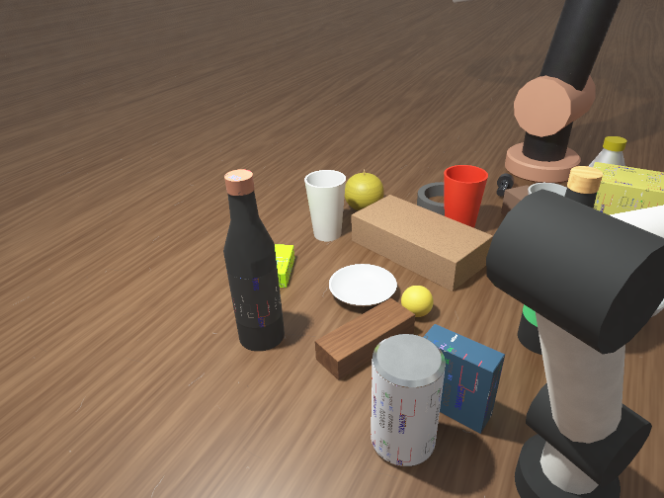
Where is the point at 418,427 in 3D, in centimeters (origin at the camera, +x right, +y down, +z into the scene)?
(7.9, 16.4, 46.2)

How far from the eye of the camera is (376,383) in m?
0.46

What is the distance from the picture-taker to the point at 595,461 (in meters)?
0.39

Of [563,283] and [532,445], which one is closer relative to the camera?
[563,283]

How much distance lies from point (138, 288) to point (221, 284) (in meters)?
0.13

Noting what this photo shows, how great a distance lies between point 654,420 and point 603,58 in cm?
168.7

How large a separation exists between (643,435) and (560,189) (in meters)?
0.51

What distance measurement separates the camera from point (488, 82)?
162.3 centimetres

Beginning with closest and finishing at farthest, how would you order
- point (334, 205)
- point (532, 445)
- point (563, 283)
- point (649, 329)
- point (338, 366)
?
point (563, 283)
point (532, 445)
point (338, 366)
point (649, 329)
point (334, 205)

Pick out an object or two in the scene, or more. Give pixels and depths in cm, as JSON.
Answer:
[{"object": "ball", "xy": [417, 300], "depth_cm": 65.8}, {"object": "can", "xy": [406, 398], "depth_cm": 44.0}, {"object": "cup", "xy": [463, 193], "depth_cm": 79.2}, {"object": "bowl", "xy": [363, 285], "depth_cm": 74.1}]

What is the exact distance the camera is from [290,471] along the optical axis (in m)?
0.50

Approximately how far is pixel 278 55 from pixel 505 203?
1.46 metres

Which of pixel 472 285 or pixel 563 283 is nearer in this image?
pixel 563 283

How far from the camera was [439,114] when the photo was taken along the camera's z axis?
138.1 centimetres

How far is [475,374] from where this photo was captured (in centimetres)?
49.2

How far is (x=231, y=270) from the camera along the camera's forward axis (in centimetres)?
57.7

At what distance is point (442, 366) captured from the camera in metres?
0.45

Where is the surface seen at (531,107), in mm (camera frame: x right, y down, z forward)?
(379, -271, 962)
